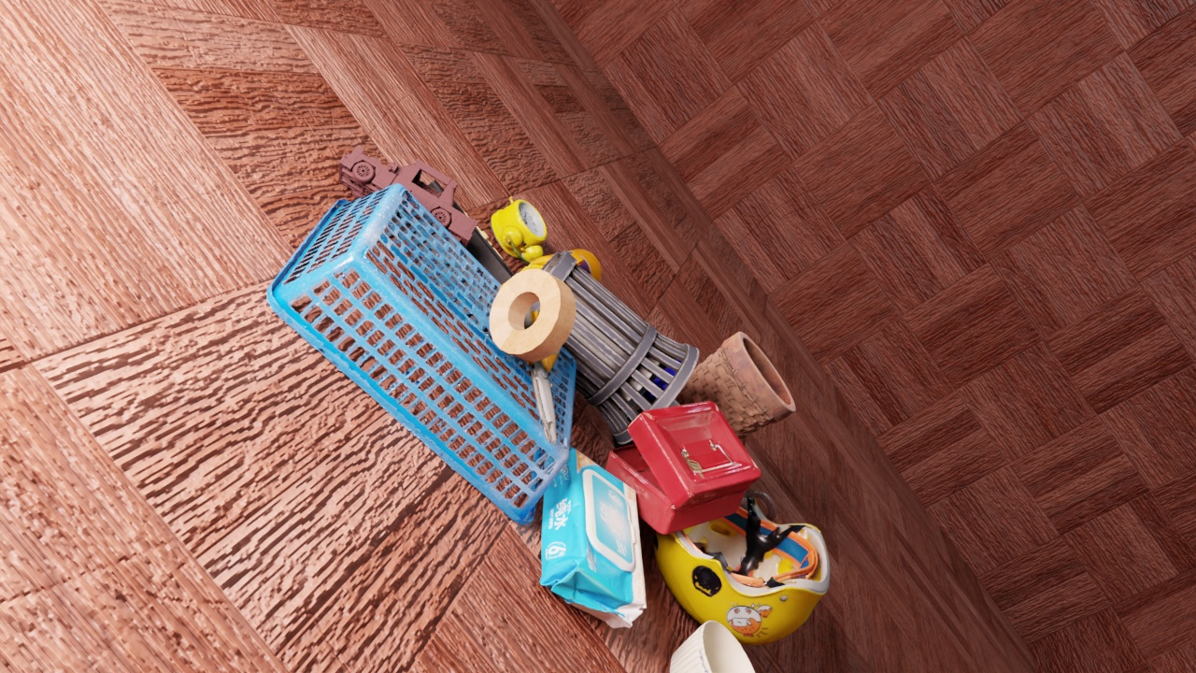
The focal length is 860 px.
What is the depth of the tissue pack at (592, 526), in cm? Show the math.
Opposite edges: (591, 459), (591, 615)
Real span ~ 17.3 cm
Span in pixels = 615 - 459 = 156 px
Distance from the camera = focal length * real span / span in pixels = 860 * 17.3 / 156 = 95.4 cm
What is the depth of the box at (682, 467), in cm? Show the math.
Opposite edges: (645, 411), (717, 517)
Real span ~ 16.1 cm
Span in pixels = sqrt((717 - 645)**2 + (517 - 411)**2) = 128 px
Distance from the camera = focal length * real span / span in pixels = 860 * 16.1 / 128 = 108.2 cm
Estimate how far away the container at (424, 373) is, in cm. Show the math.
Opposite edges: (315, 227), (569, 452)
Real span ~ 37.1 cm
Span in pixels = sqrt((569 - 315)**2 + (452 - 227)**2) = 339 px
Distance from the camera = focal length * real span / span in pixels = 860 * 37.1 / 339 = 94.1 cm
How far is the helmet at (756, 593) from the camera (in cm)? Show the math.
Opposite edges: (657, 565), (829, 565)
Real span ~ 22.2 cm
Span in pixels = 829 - 657 = 172 px
Distance from the camera = focal length * real span / span in pixels = 860 * 22.2 / 172 = 111.0 cm
